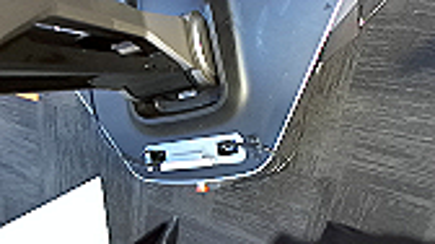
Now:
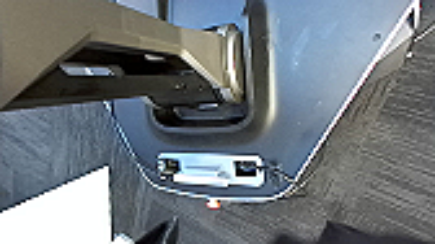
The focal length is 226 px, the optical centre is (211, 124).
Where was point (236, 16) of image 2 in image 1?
[200, 5]
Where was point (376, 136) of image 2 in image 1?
[351, 108]
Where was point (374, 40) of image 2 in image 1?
[324, 9]
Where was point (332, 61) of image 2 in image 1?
[291, 33]
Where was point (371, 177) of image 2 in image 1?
[352, 149]
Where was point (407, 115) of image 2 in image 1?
[375, 84]
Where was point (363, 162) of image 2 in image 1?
[343, 135]
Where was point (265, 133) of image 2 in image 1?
[240, 111]
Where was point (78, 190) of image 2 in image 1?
[71, 203]
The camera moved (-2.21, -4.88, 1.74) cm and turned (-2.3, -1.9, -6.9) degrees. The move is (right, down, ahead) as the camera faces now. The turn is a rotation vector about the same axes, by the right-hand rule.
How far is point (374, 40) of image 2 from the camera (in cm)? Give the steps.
In image 1: (324, 9)
Lens distortion: small
Without the rotation = (324, 9) rotated by (2.3, 1.9, 6.9) degrees = (350, 11)
Parallax in y = 11 - 40 = -29 px
Pixels from centre = 11 - 124 = -113 px
Depth = (focal length × move down - pixels from centre × move ahead) / parallax = (226 × (-4.88) - (-113) × 1.74) / (-29) = (-1102.88 - (-196.62)) / (-29) = -906.26 / (-29) = 31.3 cm
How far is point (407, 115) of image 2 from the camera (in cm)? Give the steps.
In image 1: (375, 84)
Lens distortion: small
Without the rotation = (375, 84) rotated by (2.3, 1.9, 6.9) degrees = (392, 95)
Parallax in y = 95 - 115 = -20 px
Pixels from centre = 95 - 124 = -29 px
Depth = (focal length × move down - pixels from centre × move ahead) / parallax = (226 × (-4.88) - (-29) × 1.74) / (-20) = (-1102.88 - (-50.46)) / (-20) = -1052.42 / (-20) = 52.6 cm
